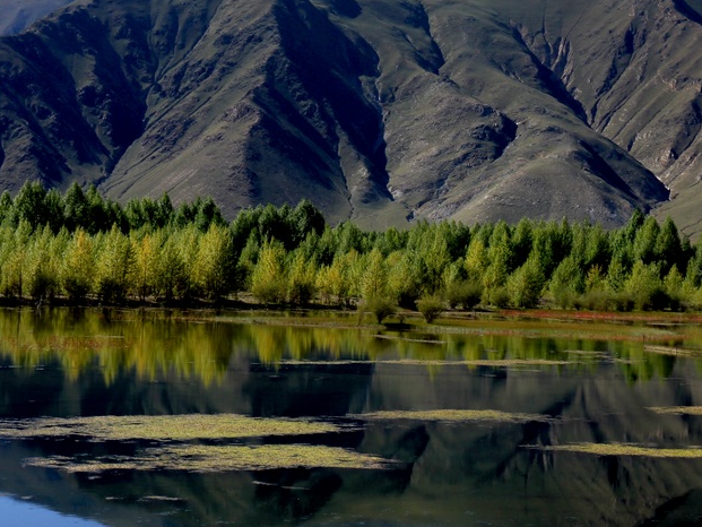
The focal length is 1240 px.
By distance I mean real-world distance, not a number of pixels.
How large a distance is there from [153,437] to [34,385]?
16820mm

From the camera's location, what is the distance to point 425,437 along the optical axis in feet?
167

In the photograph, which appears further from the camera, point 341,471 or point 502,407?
point 502,407

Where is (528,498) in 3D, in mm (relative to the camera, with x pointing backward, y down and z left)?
(-40150, 7633, -5774)

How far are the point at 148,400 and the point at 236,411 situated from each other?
4.92m

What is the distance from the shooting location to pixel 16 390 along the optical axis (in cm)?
6069

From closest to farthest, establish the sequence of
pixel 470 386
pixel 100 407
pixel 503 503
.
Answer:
1. pixel 503 503
2. pixel 100 407
3. pixel 470 386

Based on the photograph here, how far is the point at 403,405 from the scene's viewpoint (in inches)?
2370

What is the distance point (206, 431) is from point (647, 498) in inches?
731

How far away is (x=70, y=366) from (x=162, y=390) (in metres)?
10.8

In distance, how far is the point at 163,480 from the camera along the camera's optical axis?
40.3 metres

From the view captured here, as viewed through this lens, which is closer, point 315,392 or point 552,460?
point 552,460

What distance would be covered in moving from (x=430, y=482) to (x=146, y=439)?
1199 centimetres

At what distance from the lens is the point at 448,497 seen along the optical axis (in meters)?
40.2

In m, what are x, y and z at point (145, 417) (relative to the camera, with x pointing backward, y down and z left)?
(-53.55, 6.58, 8.75)

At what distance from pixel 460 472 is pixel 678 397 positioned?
2631cm

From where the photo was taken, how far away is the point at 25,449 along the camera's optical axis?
45.3 m

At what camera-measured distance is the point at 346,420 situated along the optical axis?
181 feet

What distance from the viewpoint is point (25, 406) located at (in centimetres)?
5561

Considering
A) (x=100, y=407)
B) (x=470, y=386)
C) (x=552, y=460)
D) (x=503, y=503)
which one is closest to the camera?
(x=503, y=503)

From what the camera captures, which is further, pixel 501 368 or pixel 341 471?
pixel 501 368

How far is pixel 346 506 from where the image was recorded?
38.0 meters

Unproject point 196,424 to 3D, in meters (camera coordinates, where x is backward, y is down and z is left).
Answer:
(-52.13, 6.71, 6.43)
